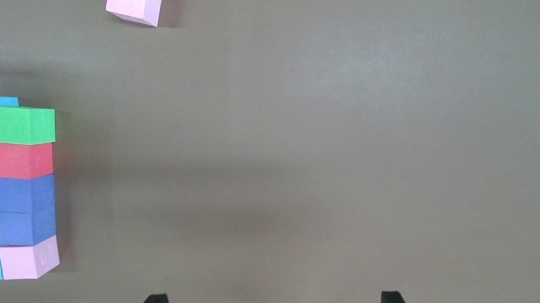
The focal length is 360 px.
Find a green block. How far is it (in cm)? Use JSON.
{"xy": [23, 125], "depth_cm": 58.4}
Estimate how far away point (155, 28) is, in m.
0.621
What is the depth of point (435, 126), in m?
0.643
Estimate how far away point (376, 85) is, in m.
0.633
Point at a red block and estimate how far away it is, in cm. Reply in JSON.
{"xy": [21, 161], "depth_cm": 60.1}
